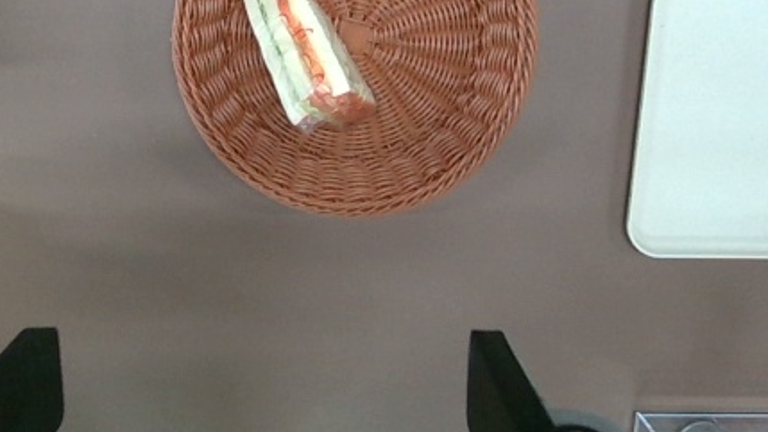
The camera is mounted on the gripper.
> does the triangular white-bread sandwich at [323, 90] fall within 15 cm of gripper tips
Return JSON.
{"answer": false}
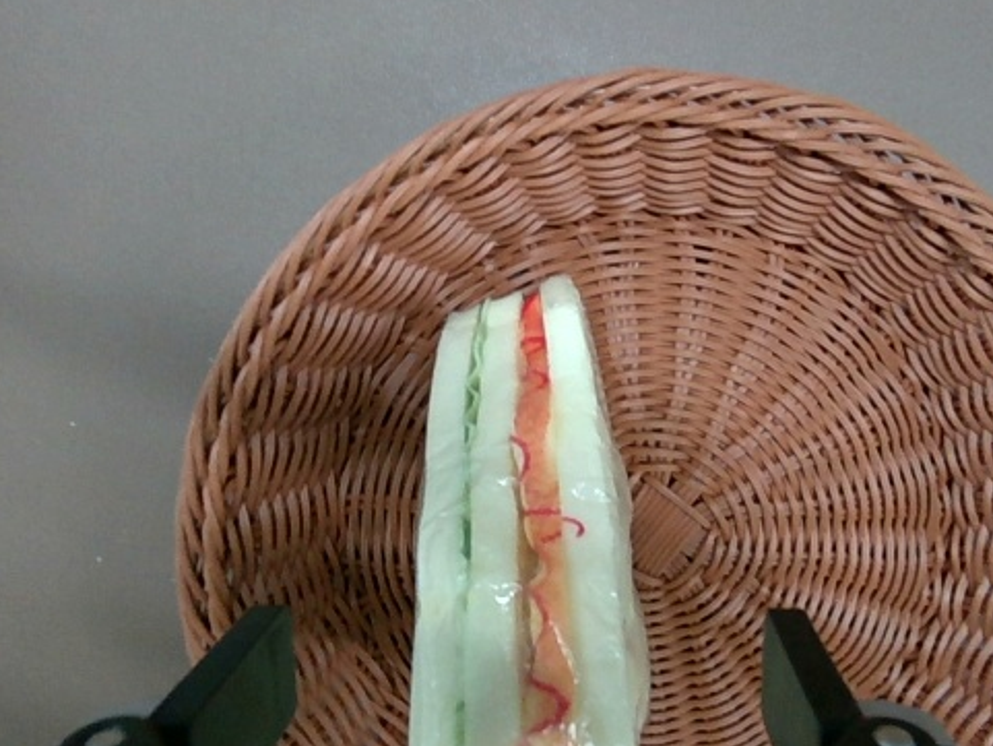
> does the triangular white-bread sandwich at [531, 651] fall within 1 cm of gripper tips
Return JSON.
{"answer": false}
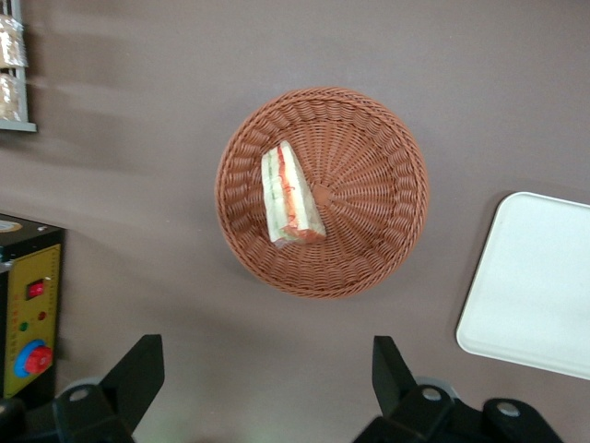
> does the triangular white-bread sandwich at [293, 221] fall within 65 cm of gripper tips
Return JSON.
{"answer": true}
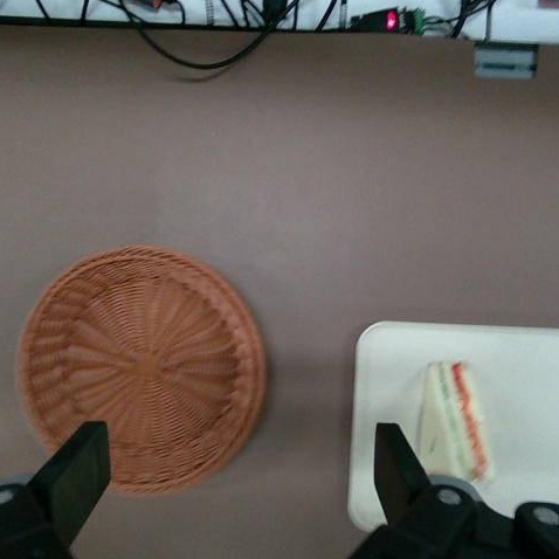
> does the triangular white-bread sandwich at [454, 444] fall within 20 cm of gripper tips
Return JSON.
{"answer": false}
